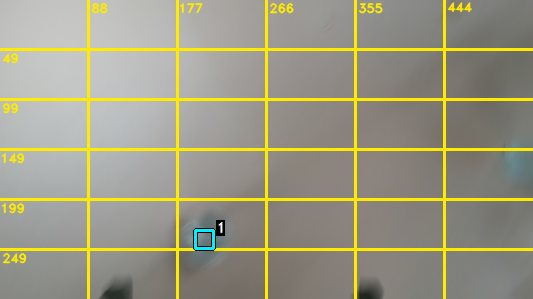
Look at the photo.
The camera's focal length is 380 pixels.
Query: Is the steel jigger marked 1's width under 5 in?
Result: yes
